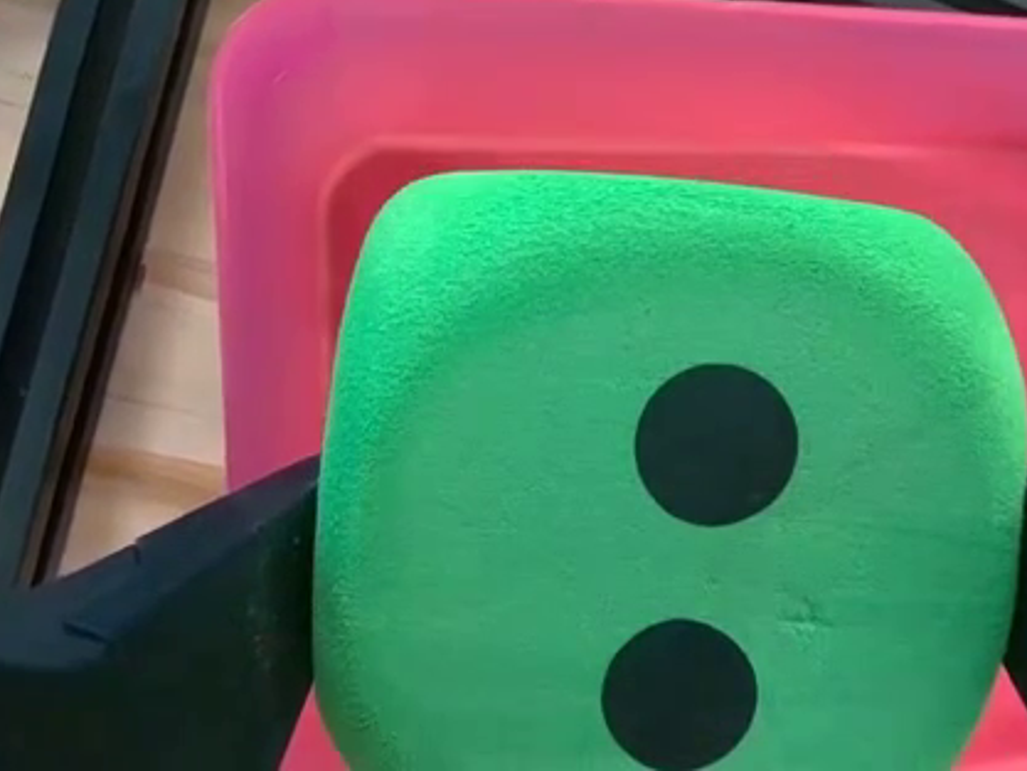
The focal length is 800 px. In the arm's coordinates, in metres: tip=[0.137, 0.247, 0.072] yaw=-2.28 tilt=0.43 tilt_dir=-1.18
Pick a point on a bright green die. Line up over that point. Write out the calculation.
Bright green die: at (663, 501)
Going straight down, the gripper lands at: (656, 474)
Error right in the image ≈ -0.008 m
Error up in the image ≈ 0.001 m
Image right, in the arm's axes = (cos(yaw), sin(yaw)) = (cos(-2.28), sin(-2.28)) = (-0.651, -0.759)
Image up, in the arm's axes = (-sin(yaw), cos(yaw)) = (0.759, -0.651)
Move = error right * image right + error up * image up = -0.008 * (-0.651, -0.759) + 0.001 * (0.759, -0.651) = (0.006, 0.005) m
New position = tip + move = (0.137, 0.247) + (0.006, 0.005) = (0.143, 0.252) m
Length of the move = sqrt(0.006^2 + 0.005^2) = 0.008 m
Already lined up (within 0.02 m)? 0.008 < 0.02, so yes
